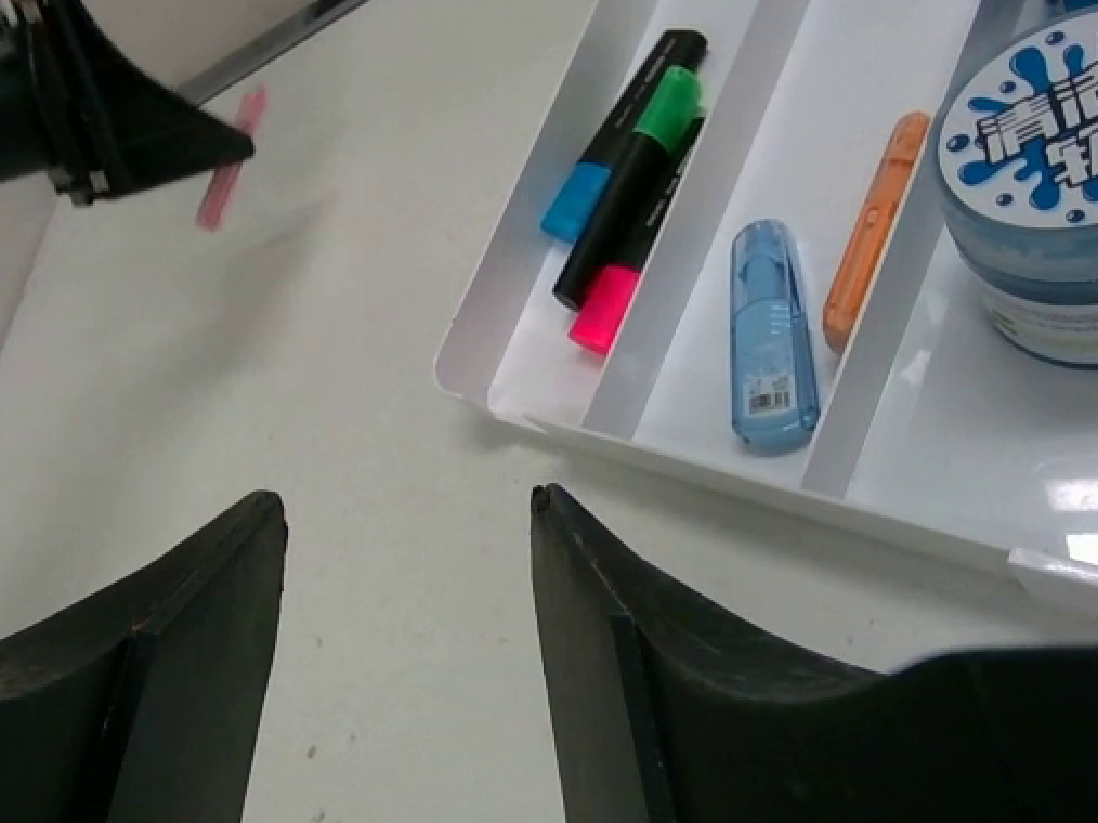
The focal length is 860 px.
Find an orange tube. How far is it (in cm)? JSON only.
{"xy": [854, 278], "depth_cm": 26.3}
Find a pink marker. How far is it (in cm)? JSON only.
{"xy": [252, 107], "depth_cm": 55.8}
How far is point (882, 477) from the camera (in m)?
0.26
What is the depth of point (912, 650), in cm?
23.8
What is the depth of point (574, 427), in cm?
29.7
